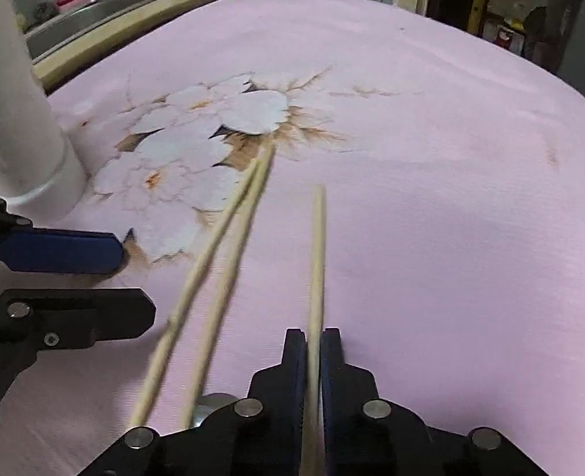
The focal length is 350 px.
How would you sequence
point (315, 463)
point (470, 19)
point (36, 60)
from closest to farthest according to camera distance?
point (315, 463) < point (36, 60) < point (470, 19)

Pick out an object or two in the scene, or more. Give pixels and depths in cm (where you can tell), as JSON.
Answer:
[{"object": "lone chopstick", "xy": [318, 260], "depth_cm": 14.5}, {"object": "pink flowered cloth", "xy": [457, 221], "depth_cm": 15.2}, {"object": "white utensil holder", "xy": [2, 111]}]

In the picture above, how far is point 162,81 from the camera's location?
0.252 metres

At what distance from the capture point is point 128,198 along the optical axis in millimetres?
168

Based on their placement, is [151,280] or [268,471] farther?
[151,280]

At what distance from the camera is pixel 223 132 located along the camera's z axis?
199mm

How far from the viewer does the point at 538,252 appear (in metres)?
0.135

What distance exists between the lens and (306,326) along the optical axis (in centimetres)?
12.7

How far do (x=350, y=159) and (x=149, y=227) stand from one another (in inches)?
4.24

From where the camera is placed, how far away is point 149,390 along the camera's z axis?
11.4 cm

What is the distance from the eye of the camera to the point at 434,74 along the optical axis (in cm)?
24.2

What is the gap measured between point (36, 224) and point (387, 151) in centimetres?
20.3

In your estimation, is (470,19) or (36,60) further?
(470,19)

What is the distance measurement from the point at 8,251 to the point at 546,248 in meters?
0.237

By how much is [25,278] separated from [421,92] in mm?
272

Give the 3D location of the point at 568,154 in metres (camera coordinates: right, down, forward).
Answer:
(0.187, -0.059, 0.182)

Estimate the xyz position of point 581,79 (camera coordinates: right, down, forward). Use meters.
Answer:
(0.768, -0.438, 0.638)

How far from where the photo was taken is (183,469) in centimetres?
6.1
